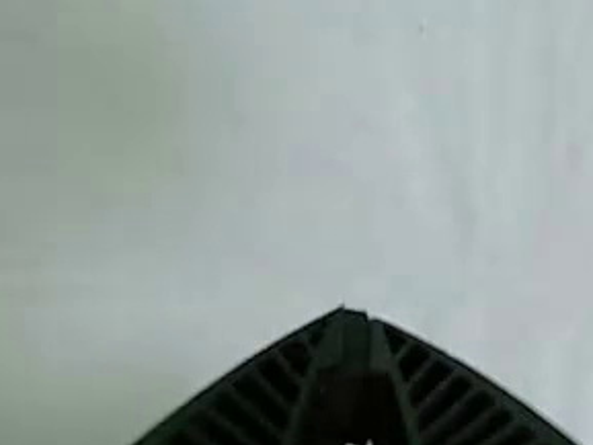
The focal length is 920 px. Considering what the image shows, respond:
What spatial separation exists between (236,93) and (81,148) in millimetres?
36

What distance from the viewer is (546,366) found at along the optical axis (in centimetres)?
18.5

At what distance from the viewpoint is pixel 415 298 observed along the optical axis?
0.189 m

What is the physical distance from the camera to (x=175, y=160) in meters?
0.197

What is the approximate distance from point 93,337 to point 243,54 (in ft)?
0.229

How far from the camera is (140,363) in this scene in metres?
0.207

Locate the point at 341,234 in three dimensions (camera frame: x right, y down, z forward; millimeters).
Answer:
(9, 3, 191)

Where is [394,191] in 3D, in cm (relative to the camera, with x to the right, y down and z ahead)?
(2.0, -0.6, 18.6)

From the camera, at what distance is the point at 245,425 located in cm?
11.0

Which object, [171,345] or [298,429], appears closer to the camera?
[298,429]

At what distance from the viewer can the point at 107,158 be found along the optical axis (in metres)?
0.200

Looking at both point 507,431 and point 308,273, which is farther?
point 308,273

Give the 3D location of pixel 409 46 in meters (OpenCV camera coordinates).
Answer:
(0.022, -0.035, 0.180)

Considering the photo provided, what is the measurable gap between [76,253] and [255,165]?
0.145 ft

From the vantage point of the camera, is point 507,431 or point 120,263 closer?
point 507,431

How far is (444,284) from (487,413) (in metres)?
0.081

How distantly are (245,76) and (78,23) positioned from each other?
3.6 cm

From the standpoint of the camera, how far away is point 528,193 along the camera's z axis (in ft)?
0.590

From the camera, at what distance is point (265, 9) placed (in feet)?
0.611

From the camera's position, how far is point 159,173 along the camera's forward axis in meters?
0.198

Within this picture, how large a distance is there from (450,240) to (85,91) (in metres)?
0.081
